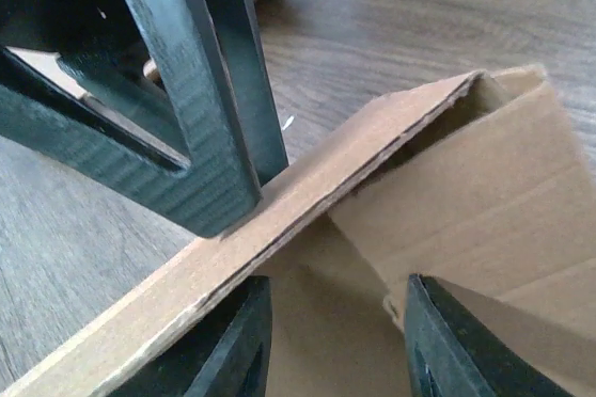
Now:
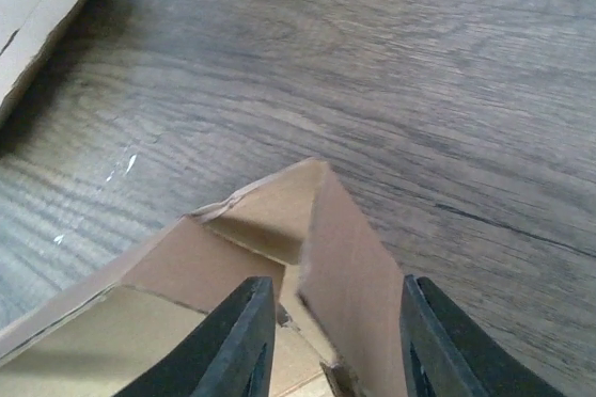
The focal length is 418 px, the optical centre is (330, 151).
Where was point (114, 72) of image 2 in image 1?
[278, 50]
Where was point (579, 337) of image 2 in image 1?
out of view
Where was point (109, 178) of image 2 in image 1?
hidden
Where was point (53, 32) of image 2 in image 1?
hidden
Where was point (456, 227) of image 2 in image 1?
out of view
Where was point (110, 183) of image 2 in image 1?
hidden
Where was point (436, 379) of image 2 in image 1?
on the gripper
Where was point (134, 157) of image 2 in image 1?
[292, 117]
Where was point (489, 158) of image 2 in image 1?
out of view
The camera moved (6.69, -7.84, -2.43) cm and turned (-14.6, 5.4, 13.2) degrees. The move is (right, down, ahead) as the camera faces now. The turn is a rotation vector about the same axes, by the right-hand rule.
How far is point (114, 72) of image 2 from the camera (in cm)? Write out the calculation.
Match in image 1: (278, 50)
Lens distortion: small
Without the rotation = (278, 50) rotated by (14.6, -5.4, -13.2) degrees = (193, -53)
Parallax in y = -53 - 72 = -125 px
Pixels from centre = -53 - 151 = -204 px
Depth = (focal length * move down - pixels from centre * move ahead) / parallax = (418 * (-7.84) - (-204) * (-2.43)) / (-125) = (-3277.12 - 495.72) / (-125) = -3772.84 / (-125) = 30.2 cm
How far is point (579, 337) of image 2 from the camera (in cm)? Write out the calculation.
Match in image 1: out of view, so can't triangulate
Estimated depth ≈ 15.3 cm
